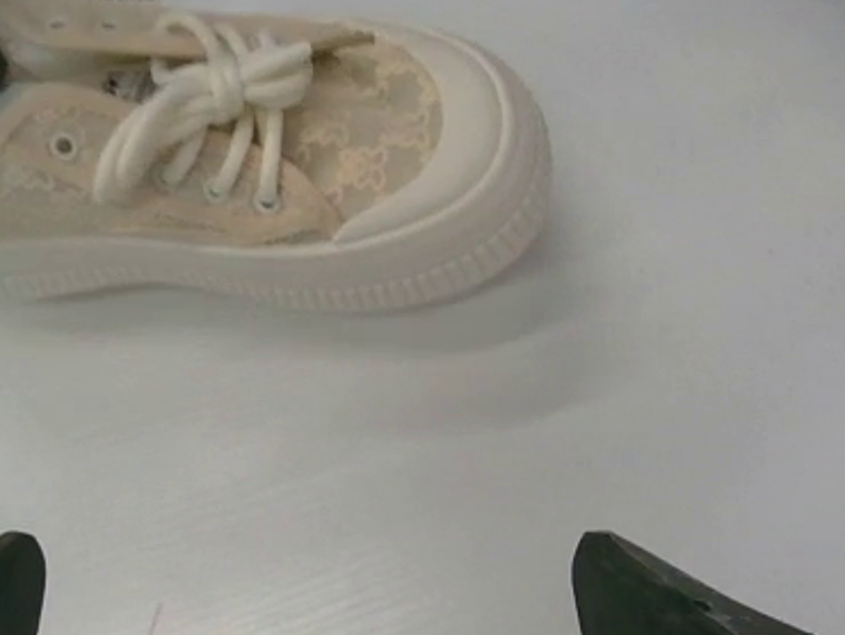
Would you need to slide right to line up with the ribbed sole @ [407, 270]? Return JSON. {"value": true}
how far do I still have to push forward to be even with the ribbed sole @ [407, 270]
Answer in millimeters. Return JSON. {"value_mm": 147}
Follow the gripper's pointing line: does it get within 40 millimetres of the sneaker @ [270, 158]? Return JSON. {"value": true}
